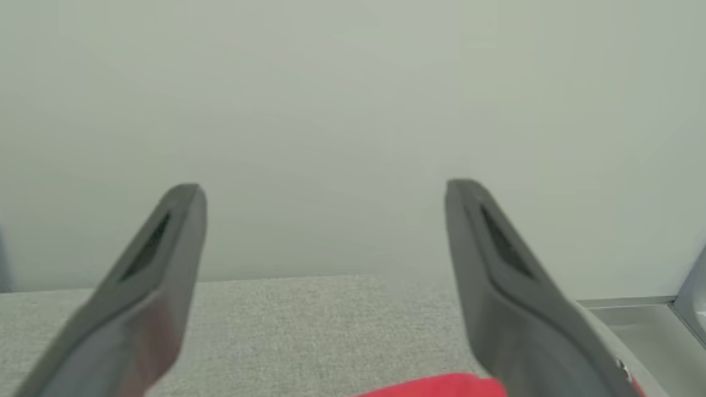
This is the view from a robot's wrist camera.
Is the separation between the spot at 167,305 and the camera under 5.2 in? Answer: Yes
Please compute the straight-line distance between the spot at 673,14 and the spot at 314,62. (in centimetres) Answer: Approximately 39 cm
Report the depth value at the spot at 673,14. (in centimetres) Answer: Approximately 65 cm
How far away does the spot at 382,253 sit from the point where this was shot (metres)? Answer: Approximately 0.75 m
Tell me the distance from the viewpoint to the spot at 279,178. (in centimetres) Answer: Approximately 65 cm
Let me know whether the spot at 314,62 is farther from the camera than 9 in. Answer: Yes
